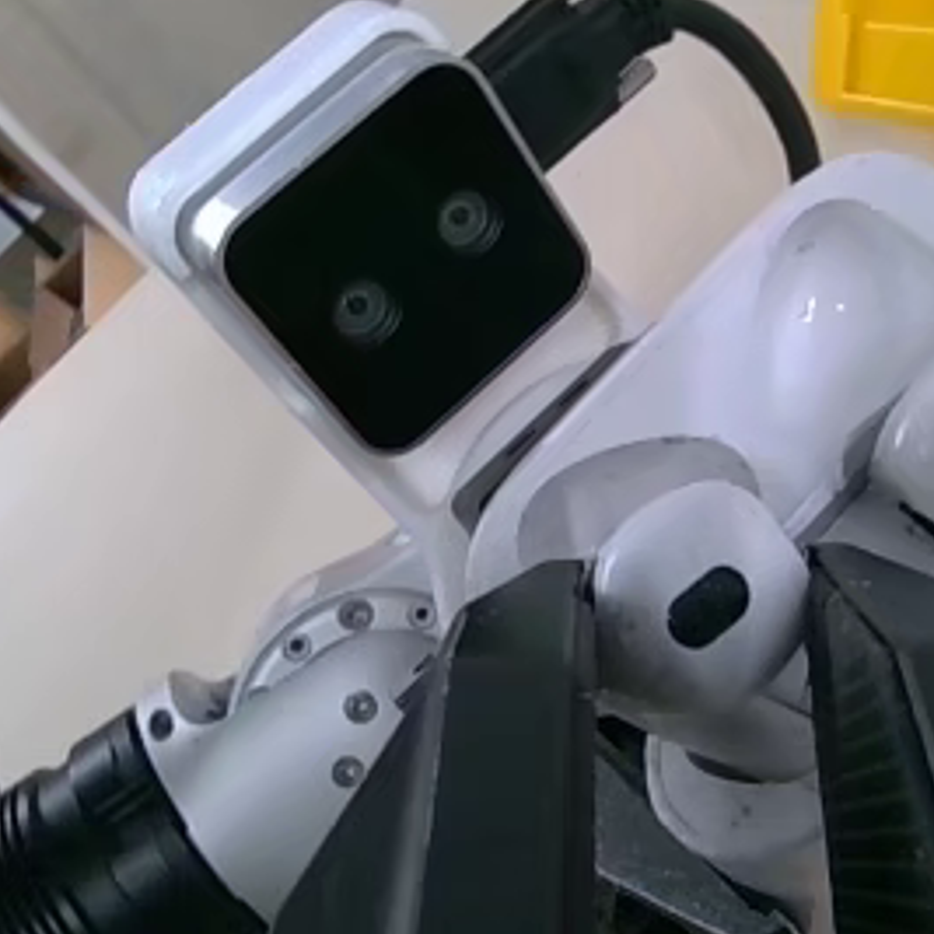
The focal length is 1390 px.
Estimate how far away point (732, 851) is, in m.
0.118
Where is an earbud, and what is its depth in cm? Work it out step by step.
Position in the image: (690, 606)
Opposite edges: (701, 484), (701, 711)
Span in the image = 711 - 484 = 227 px
Actual span ~ 1.7 cm
Depth = focal length * actual span / span in the image = 1390 * 1.7 / 227 = 10.4 cm
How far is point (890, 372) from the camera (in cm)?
11.8
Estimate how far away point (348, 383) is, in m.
0.179
